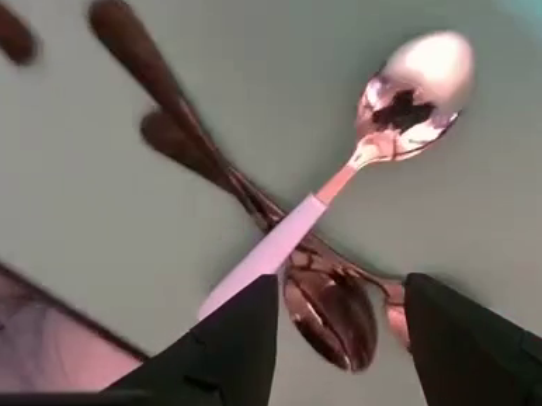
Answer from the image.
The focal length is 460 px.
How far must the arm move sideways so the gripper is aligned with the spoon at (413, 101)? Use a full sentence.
For the fingers to line up with the spoon at (413, 101), the hand should shift 20 mm right.
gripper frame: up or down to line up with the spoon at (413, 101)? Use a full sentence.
In the tool frame, pointing straight at the spoon at (413, 101) requires the gripper to move up.
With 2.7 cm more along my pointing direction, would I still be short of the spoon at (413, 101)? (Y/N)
Y
